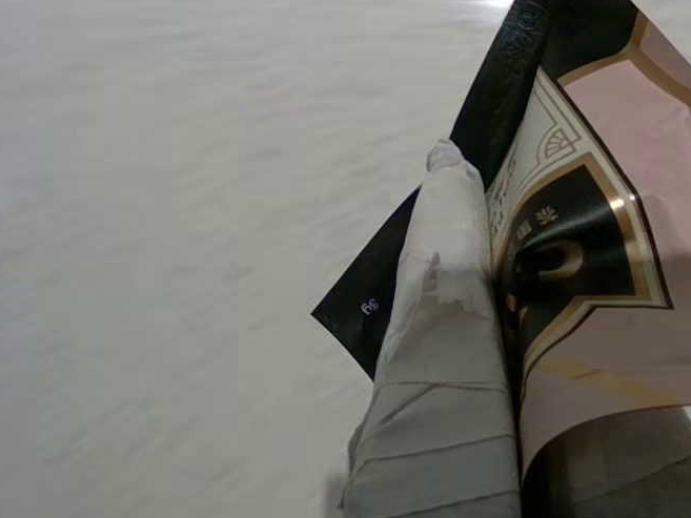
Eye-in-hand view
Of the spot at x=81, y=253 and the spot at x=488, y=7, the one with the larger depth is the spot at x=81, y=253.
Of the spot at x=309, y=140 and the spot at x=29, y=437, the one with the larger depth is the spot at x=29, y=437.
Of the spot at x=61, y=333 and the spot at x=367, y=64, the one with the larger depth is the spot at x=61, y=333.
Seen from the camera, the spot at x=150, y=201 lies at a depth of 21.0 cm.
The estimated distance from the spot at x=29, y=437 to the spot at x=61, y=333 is 3.6 cm.
